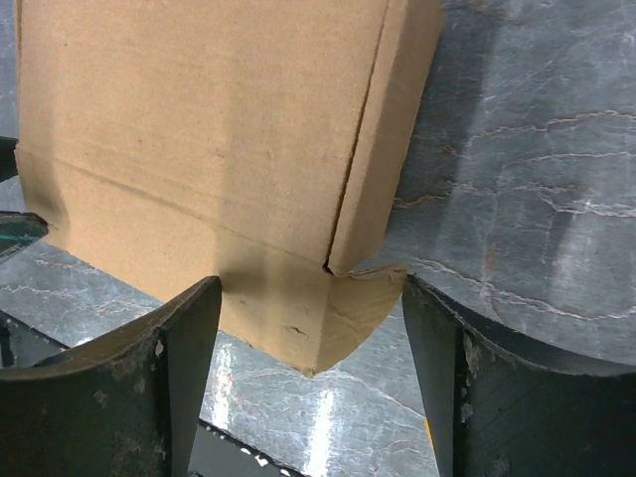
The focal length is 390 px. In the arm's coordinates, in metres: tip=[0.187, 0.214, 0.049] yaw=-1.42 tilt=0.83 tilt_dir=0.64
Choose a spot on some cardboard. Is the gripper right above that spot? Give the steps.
Cardboard: pixel (222, 138)
Spot straight below the gripper: (310, 286)
Error right in the picture ≈ -0.025 m
Error up in the picture ≈ 0.055 m
Picture right, in the arm's axes = (cos(yaw), sin(yaw)) = (cos(-1.42), sin(-1.42)) = (0.150, -0.989)
Picture up, in the arm's axes = (-sin(yaw), cos(yaw)) = (0.989, 0.150)
Move = error right * picture right + error up * picture up = -0.025 * (0.150, -0.989) + 0.055 * (0.989, 0.150) = (0.051, 0.033) m
New position = tip + move = (0.187, 0.214) + (0.051, 0.033) = (0.238, 0.247) m
Length of the move = sqrt(0.051^2 + 0.033^2) = 0.061 m
Lined up (within 0.02 m)? 0.061 >= 0.02, so no
